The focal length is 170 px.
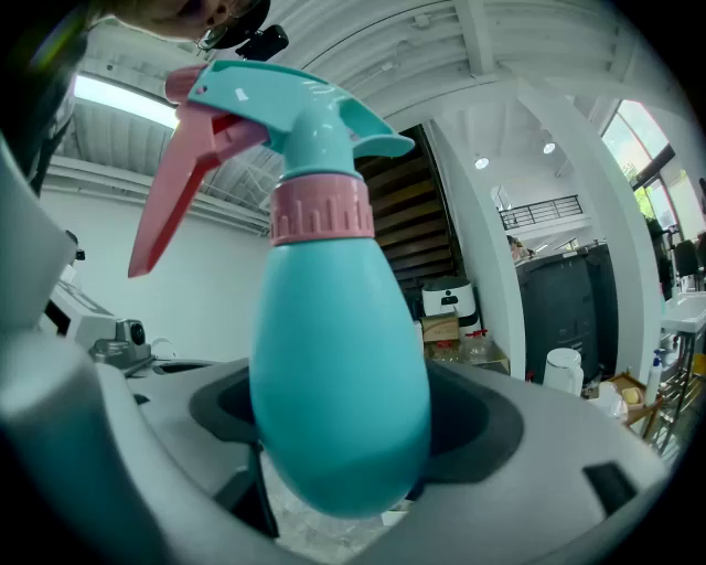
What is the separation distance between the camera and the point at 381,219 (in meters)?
2.195

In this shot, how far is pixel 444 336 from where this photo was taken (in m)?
1.268

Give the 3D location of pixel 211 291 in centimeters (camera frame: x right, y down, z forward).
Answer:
(-174.4, 15.7, 168.6)

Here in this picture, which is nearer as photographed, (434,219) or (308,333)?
(308,333)

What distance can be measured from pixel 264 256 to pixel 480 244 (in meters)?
2.813

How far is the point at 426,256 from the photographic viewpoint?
247.0cm

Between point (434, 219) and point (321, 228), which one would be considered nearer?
point (321, 228)

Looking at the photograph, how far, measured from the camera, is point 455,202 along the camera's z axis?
1696 millimetres

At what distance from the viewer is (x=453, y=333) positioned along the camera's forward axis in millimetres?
1227

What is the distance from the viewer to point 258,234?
244.6cm

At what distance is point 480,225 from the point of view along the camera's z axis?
95.4 centimetres

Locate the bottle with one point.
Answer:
[337, 365]

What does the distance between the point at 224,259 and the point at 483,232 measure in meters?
2.774

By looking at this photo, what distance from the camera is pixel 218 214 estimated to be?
1.721m

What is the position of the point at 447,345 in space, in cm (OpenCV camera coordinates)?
(76.7, 54.3, 119.6)

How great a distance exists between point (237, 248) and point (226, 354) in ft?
4.748

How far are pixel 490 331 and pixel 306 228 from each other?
170.2 cm

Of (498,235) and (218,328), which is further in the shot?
(218,328)
